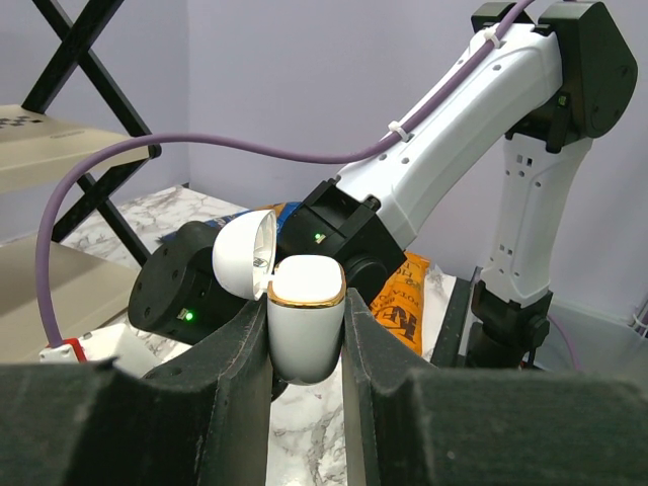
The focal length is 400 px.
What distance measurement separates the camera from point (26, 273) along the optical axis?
55.3cm

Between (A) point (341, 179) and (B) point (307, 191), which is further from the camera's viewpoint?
(B) point (307, 191)

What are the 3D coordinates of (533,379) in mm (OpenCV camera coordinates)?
(18, 11, 34)

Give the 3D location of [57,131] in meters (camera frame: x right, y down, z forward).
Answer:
(-0.340, -0.147, 0.494)

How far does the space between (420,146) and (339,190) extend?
2.51 inches

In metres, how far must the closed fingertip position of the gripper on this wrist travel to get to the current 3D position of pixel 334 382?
0.378

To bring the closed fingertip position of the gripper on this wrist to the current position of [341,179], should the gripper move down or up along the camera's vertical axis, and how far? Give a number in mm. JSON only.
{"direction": "up", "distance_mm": 69}

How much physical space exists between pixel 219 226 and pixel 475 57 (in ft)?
1.835

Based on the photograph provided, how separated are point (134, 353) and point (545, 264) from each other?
41.0 cm

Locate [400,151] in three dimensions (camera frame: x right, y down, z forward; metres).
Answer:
(0.052, -0.068, 0.279)

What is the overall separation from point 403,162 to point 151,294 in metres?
0.184

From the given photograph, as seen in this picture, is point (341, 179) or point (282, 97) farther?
point (282, 97)

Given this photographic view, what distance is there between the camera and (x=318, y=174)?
88.8 cm

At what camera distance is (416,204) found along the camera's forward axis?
11.02 inches

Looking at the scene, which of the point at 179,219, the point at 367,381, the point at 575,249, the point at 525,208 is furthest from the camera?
the point at 179,219

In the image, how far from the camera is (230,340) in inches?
3.70

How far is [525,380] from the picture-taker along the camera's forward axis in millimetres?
34

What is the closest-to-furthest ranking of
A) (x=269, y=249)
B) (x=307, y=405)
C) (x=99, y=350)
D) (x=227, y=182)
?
(x=269, y=249) → (x=99, y=350) → (x=307, y=405) → (x=227, y=182)

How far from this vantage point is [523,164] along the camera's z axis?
370 mm

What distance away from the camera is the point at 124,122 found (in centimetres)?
51.5

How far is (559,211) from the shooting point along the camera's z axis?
39.5 cm

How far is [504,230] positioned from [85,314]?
51.1 cm

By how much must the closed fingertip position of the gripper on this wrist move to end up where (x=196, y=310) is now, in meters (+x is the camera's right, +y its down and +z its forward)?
(-0.067, 0.016, 0.073)

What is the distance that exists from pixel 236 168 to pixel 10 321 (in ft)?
1.969

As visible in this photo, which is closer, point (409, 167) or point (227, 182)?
point (409, 167)

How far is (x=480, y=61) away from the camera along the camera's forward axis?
0.284 metres

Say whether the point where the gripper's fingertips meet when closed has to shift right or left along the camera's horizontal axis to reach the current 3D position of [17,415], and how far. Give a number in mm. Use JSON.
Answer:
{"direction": "left", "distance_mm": 19}
